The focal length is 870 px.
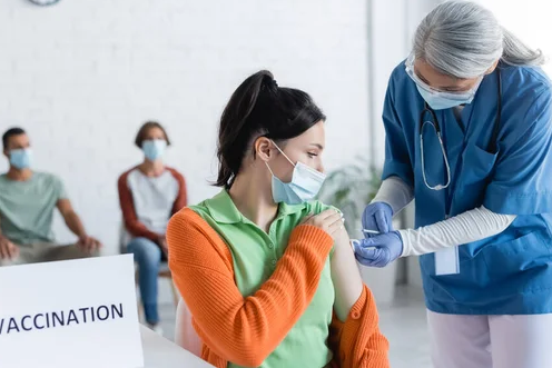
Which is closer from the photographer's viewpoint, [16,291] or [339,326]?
[16,291]

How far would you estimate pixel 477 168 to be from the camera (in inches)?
77.4

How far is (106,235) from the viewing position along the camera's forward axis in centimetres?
476

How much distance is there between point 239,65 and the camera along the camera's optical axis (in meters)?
5.01

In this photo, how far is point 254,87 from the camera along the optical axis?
5.40 ft

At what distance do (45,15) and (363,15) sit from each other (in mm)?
1920

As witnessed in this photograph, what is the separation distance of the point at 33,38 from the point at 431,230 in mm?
3167

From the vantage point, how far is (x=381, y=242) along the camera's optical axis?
77.1 inches

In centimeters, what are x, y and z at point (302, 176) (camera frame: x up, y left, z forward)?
(1, -5, 166)

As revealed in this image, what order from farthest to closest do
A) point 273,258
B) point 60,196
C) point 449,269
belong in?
point 60,196 → point 449,269 → point 273,258

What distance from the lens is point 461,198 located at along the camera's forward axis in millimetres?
2013

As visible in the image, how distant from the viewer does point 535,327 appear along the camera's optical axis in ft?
6.31

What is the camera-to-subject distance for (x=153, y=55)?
4.79 meters

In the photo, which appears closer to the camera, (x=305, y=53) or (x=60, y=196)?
(x=60, y=196)

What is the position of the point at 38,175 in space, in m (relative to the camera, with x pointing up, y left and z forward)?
(0.04, 1.17, 4.27)

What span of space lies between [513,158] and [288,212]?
559 mm

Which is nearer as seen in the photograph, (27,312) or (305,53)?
(27,312)

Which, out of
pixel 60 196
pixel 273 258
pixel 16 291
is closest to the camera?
pixel 16 291

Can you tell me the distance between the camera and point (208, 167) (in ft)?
16.5

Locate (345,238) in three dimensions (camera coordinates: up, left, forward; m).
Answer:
(-0.10, -0.13, 1.67)

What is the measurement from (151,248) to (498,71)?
103 inches

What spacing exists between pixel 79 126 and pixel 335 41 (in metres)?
1.63

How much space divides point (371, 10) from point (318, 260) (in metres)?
4.00
